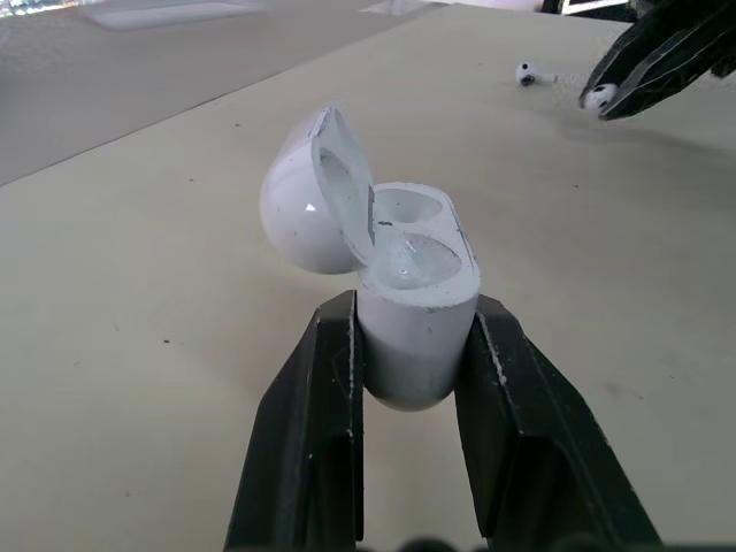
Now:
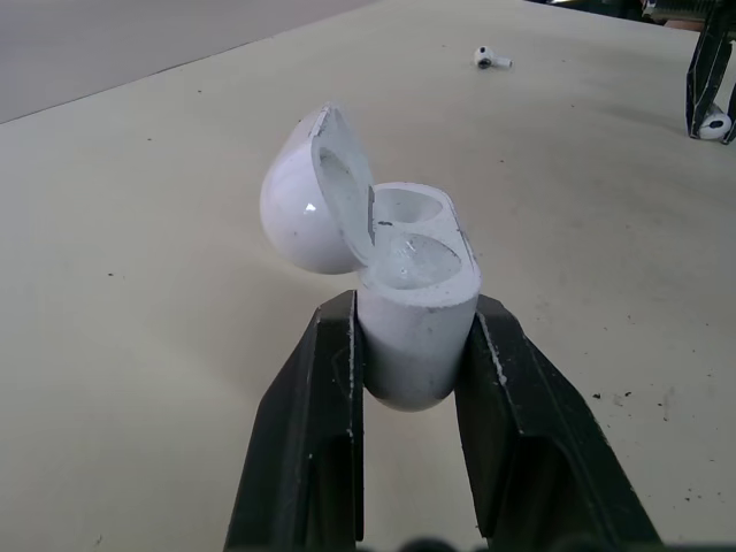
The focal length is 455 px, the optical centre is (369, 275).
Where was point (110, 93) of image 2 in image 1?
[149, 131]
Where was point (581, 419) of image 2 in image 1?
on the gripper
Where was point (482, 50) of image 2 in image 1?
[524, 66]
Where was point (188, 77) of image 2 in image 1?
[225, 110]
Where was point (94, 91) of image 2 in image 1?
[132, 129]
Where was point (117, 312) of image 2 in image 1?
[182, 378]
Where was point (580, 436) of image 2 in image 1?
on the gripper
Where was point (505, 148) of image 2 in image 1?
[570, 170]
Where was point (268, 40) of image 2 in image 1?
[301, 68]
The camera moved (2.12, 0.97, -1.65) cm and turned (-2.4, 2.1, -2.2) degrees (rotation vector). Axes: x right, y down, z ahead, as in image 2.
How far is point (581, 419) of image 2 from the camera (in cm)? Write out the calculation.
Same point in image 1: it moves with the camera, so can't triangulate
Depth by eye ≈ 6.2 cm
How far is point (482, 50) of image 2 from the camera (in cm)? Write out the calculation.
Same point in image 1: (524, 66)
Lens distortion: small
Without the rotation = (524, 66) rotated by (2.4, -2.1, 2.2) degrees = (517, 51)
Parallax in x = 517 - 482 = 35 px
Pixels from centre = 517 - 369 = 148 px
Depth = (focal length · move right - pixels from centre · move ahead) / parallax = (455 · 2.12 - 148 · (-1.65)) / 35 = (964.6 - (-244.2)) / 35 = 1208.8 / 35 = 34.5 cm
